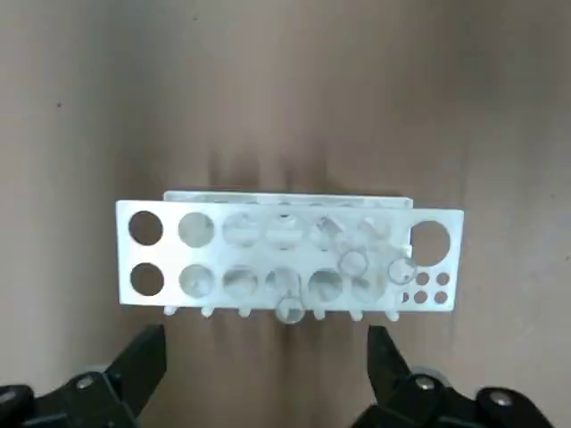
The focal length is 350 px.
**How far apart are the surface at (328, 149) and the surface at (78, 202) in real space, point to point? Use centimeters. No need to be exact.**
23 cm.

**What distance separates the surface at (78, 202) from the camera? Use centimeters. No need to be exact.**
31 cm.

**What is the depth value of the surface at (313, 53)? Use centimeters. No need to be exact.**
30 cm.

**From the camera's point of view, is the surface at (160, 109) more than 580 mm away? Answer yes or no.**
No.

